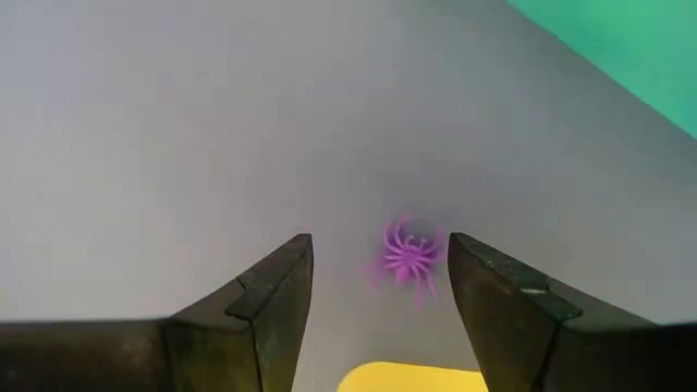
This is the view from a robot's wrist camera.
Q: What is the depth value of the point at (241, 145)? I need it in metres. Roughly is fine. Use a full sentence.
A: The z-distance from the camera to the point at (241, 145) is 0.14m.
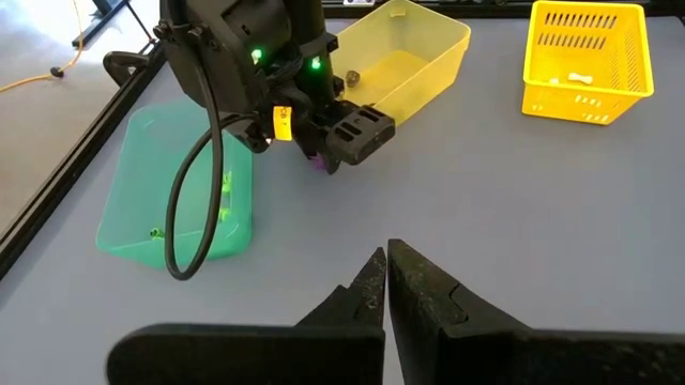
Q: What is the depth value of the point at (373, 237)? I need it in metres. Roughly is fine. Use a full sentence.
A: The z-distance from the camera to the point at (373, 237) is 0.35m.
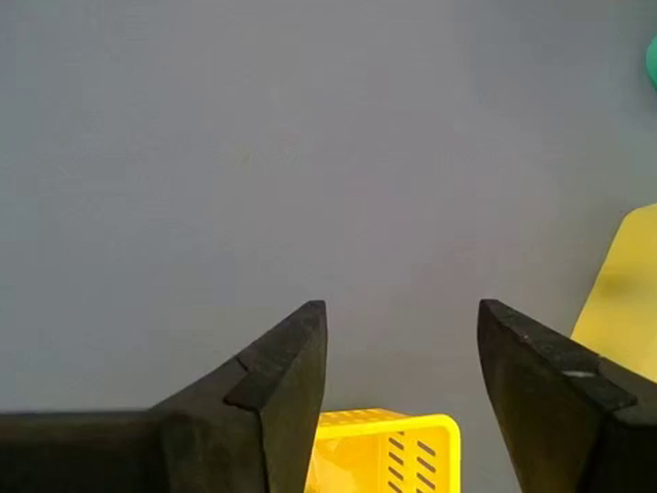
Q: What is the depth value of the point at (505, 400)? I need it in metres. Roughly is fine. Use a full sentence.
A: The z-distance from the camera to the point at (505, 400) is 0.09m.
